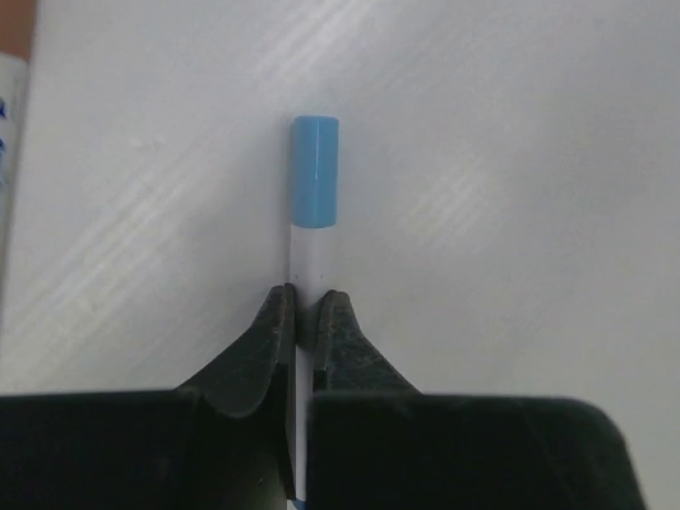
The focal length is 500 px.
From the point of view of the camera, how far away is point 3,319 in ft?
0.457

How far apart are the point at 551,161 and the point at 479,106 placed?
0.030m

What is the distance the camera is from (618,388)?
7.05 inches

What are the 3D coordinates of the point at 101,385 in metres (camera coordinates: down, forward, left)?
(0.039, 0.148, 0.071)

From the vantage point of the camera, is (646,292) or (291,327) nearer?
(291,327)

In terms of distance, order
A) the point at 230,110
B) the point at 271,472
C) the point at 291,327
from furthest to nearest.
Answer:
the point at 230,110 > the point at 291,327 > the point at 271,472

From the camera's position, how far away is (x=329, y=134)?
13.4cm

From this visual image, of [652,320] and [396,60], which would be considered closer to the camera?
[396,60]

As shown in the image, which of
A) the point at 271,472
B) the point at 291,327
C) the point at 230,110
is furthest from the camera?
the point at 230,110

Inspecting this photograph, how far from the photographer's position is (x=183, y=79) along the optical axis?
133 mm

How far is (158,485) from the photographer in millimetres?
34

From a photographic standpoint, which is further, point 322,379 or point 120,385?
point 120,385

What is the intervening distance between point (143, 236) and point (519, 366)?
128mm

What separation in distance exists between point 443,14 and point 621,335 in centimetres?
12.3

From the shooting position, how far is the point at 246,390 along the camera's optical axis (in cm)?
7.5

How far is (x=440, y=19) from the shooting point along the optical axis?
140mm

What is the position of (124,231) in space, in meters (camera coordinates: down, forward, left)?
(-0.007, 0.139, 0.061)

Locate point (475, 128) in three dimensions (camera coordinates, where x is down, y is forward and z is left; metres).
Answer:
(-0.038, 0.149, -0.040)

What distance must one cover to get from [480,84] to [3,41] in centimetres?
12.7

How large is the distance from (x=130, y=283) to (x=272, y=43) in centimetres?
7.9

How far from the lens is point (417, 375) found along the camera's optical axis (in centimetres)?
16.5

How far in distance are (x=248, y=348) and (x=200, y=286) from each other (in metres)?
0.056

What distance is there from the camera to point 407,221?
15.2 centimetres
